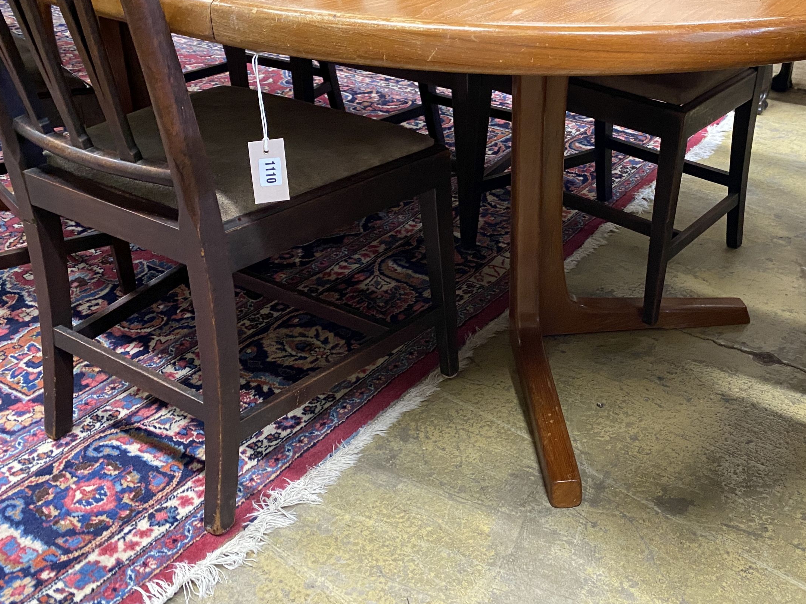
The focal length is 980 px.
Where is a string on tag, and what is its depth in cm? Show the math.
Pixel: (260, 103)
Edges: (254, 51), (267, 152)
Size in pixels = sqrt((267 - 254)^2 + (152 - 51)^2) = 102 px
Actual size ≈ 10.8 cm
Distance from the camera = focal length * actual size / size in pixels = 980 * 10.8 / 102 = 103.8 cm
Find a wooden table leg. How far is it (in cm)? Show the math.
Pixel: (549, 280)
Edges: (536, 76), (579, 501)
Size in pixels = sqrt((579 - 536)^2 + (501 - 76)^2) = 427 px
Actual size ≈ 62.4 cm
Distance from the camera = focal length * actual size / size in pixels = 980 * 62.4 / 427 = 143.2 cm
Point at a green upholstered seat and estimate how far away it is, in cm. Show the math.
Pixel: (240, 124)
Edges: (49, 157), (427, 137)
Size in pixels = sqrt((427 - 49)^2 + (157 - 137)^2) = 379 px
Actual size ≈ 49.3 cm
Distance from the camera = focal length * actual size / size in pixels = 980 * 49.3 / 379 = 127.5 cm
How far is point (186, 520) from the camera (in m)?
1.23
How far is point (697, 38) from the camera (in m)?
0.91
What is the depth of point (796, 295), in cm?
177.4
